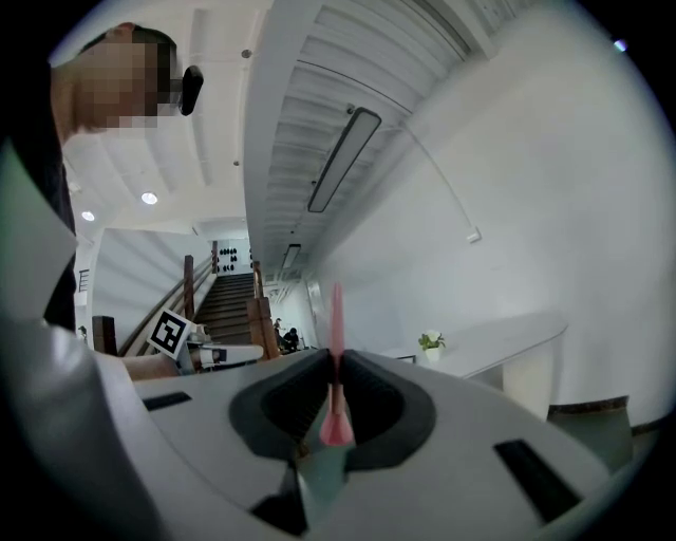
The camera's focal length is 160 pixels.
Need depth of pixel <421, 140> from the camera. Somewhere near 108.3 centimetres.
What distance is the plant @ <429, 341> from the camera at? Looks like 63.2 centimetres.
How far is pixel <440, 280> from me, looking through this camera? It's 115.4 centimetres away.
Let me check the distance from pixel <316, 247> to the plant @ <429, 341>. They're about 305.1 centimetres apart.
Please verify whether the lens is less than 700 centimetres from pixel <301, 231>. Yes.
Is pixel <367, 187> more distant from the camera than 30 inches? Yes.
